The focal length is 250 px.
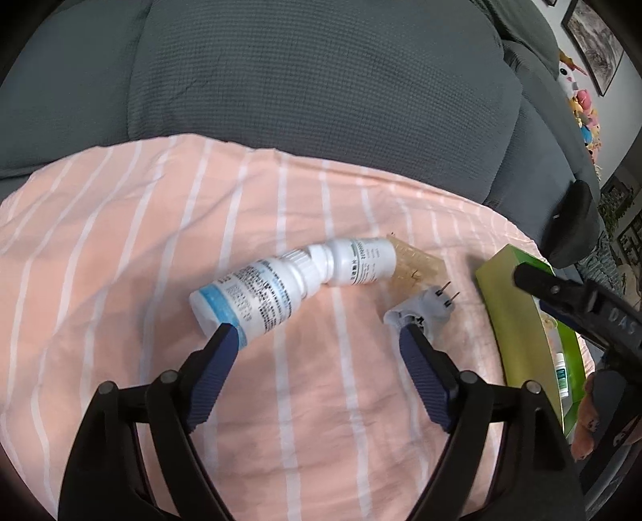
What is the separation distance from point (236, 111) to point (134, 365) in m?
0.271

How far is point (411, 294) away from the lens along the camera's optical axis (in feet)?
0.776

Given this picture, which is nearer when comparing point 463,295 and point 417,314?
point 417,314

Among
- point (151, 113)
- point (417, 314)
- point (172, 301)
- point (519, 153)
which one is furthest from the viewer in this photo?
point (519, 153)

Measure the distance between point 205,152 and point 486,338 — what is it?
0.389 m

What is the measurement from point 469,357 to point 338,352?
14.4 cm

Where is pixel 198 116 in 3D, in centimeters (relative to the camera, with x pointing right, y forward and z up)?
(-14.5, 22.7, 17.3)

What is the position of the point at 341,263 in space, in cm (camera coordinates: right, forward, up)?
(1.5, 19.3, 0.0)

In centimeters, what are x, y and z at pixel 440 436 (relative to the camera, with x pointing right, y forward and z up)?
(10.1, 15.3, -14.7)

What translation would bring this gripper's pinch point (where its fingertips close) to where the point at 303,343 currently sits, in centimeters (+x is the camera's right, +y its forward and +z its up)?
(-1.4, 5.0, -2.6)

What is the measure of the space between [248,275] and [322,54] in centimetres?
24.8

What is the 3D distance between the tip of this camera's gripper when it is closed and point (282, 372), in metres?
0.061

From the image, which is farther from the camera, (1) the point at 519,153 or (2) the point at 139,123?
(1) the point at 519,153

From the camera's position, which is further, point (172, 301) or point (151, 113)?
point (151, 113)

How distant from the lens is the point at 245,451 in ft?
0.390

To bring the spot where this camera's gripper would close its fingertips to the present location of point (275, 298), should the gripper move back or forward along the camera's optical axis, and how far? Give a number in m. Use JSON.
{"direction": "forward", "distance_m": 0.022}

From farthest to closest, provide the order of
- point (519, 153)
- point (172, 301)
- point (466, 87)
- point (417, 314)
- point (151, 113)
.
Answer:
1. point (519, 153)
2. point (466, 87)
3. point (151, 113)
4. point (417, 314)
5. point (172, 301)

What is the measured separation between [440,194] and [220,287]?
0.353 metres

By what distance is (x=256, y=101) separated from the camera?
22.9 cm

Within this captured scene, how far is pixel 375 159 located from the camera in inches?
11.79

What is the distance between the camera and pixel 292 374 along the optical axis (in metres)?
0.164

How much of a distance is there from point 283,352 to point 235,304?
0.059 metres

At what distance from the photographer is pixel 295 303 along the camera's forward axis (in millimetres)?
164

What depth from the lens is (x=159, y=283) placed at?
0.548 feet

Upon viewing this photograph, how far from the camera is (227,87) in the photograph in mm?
209

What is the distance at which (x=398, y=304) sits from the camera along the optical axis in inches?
8.90

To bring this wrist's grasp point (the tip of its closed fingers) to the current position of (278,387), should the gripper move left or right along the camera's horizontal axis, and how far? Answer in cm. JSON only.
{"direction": "left", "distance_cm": 3.0}
